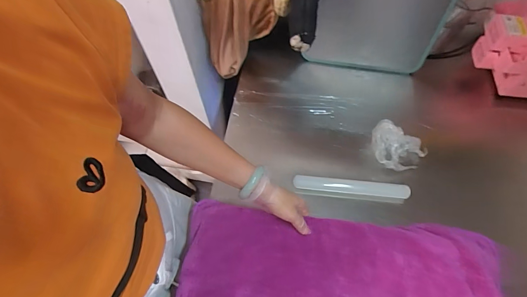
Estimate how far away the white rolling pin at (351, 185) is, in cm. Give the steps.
Edge pixels: (292, 181), (411, 192)
Actual span ≈ 23.3 cm
Span in the image = √((411 − 292)² + (192 − 181)²) = 120 px
Focal length ≈ 310 px
Distance from the camera = focal length × actual span ÷ span in the image = 310 × 23.3 ÷ 120 = 60.2 cm
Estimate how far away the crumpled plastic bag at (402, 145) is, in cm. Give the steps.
Edge pixels: (376, 124), (425, 155)
Actual span ≈ 11.9 cm
Span in the image = √((425 − 376)² + (155 − 124)²) = 58 px
Distance from the camera = focal length × actual span ÷ span in the image = 310 × 11.9 ÷ 58 = 63.6 cm
